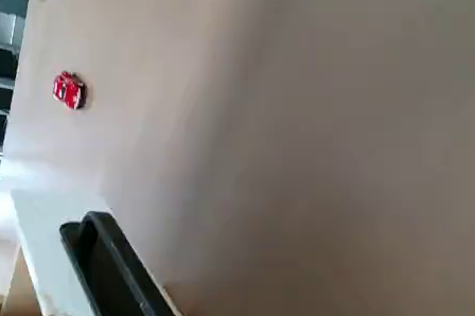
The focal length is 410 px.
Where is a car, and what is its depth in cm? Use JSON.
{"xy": [69, 87], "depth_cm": 73.1}
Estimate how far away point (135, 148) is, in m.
0.571
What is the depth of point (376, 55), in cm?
28.7
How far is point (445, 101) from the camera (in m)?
0.249
